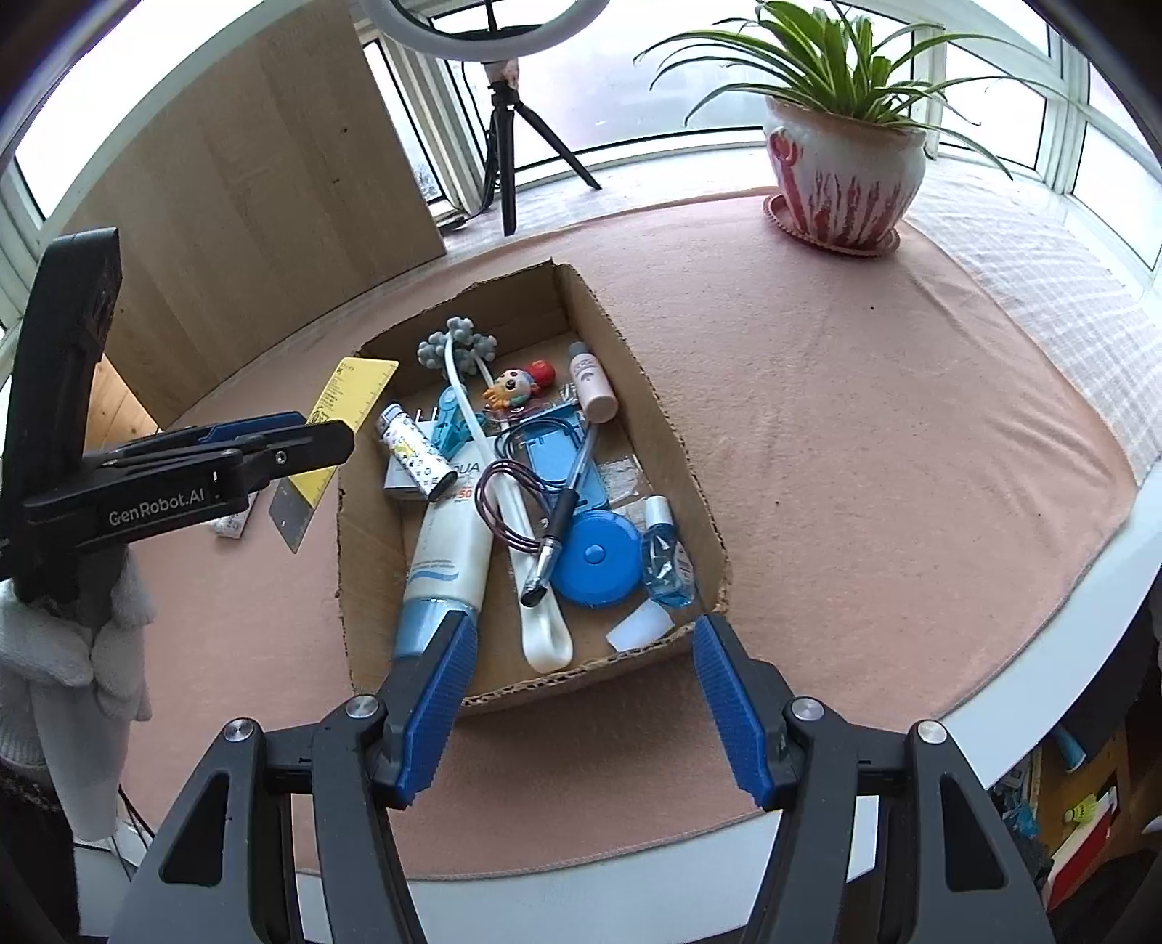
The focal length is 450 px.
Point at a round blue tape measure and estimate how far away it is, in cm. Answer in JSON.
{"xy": [599, 565], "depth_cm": 21.6}
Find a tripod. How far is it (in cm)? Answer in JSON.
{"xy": [502, 136], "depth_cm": 36.9}
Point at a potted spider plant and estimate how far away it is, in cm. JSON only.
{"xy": [869, 181], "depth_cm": 24.2}
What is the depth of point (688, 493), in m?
0.191
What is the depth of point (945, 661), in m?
0.171
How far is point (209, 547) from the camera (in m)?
0.322
